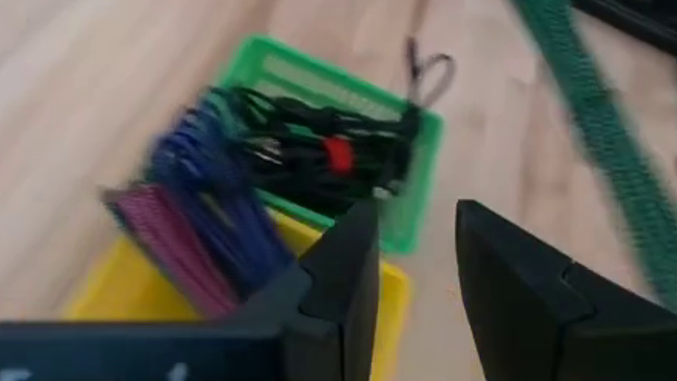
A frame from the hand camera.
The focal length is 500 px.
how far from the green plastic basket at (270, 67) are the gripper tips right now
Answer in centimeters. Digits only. 27.2
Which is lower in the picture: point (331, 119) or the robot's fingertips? the robot's fingertips
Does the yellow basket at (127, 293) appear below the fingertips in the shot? yes
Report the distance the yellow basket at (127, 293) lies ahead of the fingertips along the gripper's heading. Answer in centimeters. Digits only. 12.7
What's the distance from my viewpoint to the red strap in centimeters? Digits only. 33.6
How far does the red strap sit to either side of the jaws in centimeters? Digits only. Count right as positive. -3.6
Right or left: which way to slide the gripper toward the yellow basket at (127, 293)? left
